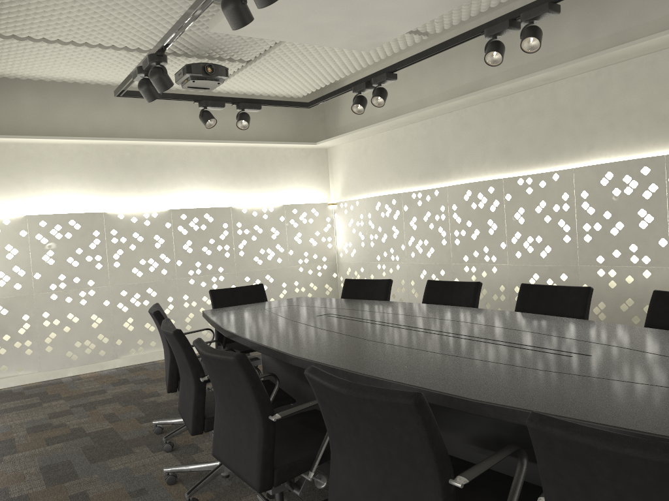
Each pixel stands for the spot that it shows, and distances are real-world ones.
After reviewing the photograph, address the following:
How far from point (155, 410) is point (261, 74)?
2906 mm

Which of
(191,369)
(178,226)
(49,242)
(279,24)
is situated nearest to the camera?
(191,369)

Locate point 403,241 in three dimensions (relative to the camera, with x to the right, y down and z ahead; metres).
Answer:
(0.64, -0.08, 5.38)

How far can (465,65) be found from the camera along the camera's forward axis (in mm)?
4652

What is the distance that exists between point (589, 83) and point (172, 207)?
3.73 meters

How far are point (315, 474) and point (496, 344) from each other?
110 cm

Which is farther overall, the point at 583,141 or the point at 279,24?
the point at 583,141

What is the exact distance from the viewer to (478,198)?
454 cm

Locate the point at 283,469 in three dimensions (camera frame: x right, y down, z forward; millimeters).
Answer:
(-164, 700, 1849)

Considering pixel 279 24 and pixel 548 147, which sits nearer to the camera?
pixel 279 24

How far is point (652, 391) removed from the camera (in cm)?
145

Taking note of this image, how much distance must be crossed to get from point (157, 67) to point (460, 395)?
2.27m

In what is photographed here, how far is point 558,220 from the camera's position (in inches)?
156

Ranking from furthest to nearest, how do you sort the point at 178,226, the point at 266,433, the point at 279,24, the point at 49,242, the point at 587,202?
the point at 178,226 → the point at 49,242 → the point at 587,202 → the point at 279,24 → the point at 266,433

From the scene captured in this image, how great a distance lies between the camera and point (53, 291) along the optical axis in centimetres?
487

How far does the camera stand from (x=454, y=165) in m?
4.85

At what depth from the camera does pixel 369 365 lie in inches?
75.9

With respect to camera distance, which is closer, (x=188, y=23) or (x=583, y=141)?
(x=188, y=23)

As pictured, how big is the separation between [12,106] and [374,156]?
10.6 ft

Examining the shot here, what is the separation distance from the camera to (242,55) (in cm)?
443

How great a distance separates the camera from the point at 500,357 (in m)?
1.91

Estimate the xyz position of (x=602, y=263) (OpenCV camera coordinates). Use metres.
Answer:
(1.72, 0.08, 3.73)

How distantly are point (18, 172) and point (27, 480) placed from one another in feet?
9.58
